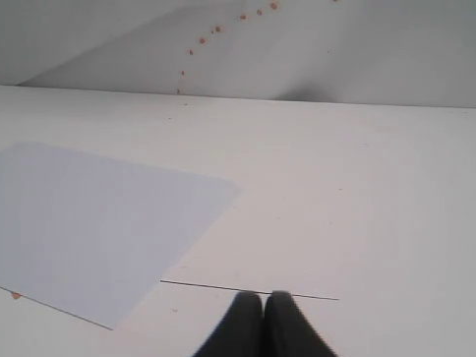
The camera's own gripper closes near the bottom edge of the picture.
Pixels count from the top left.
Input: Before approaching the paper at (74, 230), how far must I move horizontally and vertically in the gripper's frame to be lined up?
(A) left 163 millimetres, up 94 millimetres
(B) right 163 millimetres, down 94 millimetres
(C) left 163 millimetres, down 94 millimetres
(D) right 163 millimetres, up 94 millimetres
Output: (C) left 163 millimetres, down 94 millimetres
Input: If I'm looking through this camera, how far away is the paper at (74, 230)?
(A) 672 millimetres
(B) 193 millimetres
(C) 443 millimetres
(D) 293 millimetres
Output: (C) 443 millimetres
